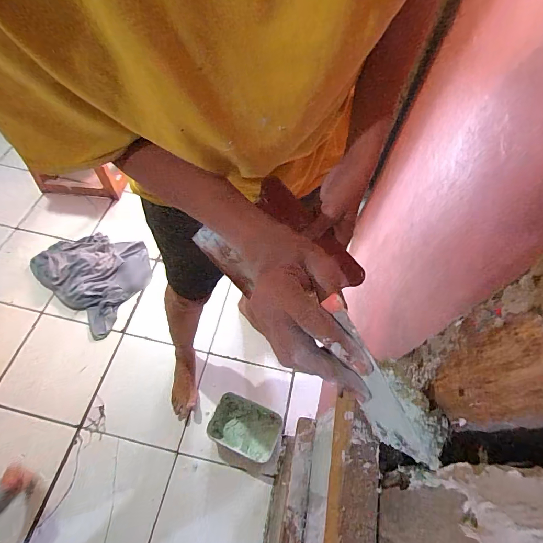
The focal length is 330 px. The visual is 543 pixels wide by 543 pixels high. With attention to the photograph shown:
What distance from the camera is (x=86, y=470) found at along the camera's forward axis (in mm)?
934

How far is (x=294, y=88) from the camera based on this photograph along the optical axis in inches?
9.72

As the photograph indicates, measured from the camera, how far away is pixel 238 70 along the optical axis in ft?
0.75

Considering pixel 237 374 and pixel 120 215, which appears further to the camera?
pixel 120 215

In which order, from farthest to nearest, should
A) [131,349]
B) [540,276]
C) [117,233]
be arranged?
[117,233], [131,349], [540,276]

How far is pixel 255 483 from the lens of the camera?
93.6 cm

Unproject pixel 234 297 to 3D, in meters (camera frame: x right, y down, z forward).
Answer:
(-0.144, 0.102, 1.253)

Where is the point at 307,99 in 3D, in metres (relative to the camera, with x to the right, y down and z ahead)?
(0.028, -0.137, 0.258)

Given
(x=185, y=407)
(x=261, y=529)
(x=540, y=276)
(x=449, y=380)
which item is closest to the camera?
(x=540, y=276)

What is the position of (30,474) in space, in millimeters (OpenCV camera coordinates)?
(-662, 557, 892)

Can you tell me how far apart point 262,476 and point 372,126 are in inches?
37.81

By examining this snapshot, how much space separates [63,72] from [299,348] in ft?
0.74

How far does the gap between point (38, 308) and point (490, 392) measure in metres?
1.45

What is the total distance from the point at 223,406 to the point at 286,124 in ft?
2.97

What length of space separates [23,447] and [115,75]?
1199mm

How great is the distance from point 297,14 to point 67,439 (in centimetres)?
126.0

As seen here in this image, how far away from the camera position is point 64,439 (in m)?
1.02

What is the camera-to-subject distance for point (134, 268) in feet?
4.14

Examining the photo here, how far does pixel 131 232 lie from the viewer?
1.35m

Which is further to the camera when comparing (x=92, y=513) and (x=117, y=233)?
(x=117, y=233)

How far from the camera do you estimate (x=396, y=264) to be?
0.59 meters

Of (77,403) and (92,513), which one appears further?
(77,403)

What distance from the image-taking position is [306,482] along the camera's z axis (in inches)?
19.42
